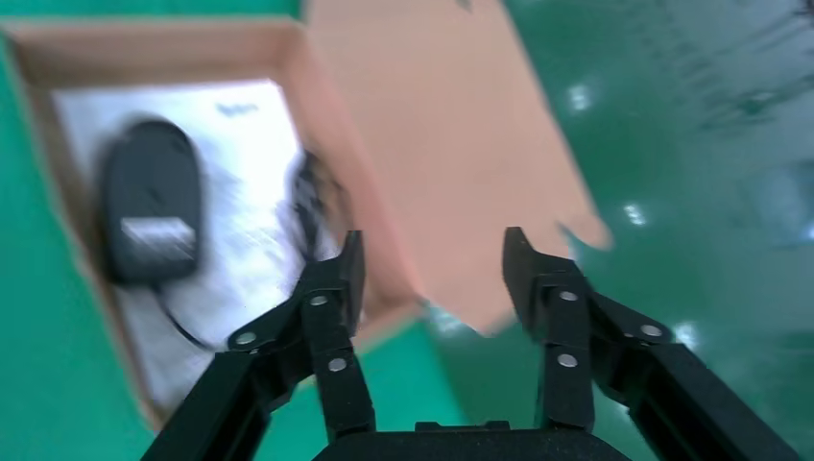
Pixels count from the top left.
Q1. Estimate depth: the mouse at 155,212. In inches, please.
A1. Roughly 10.6 inches from the viewpoint.

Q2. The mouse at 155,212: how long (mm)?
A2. 113 millimeters end to end.

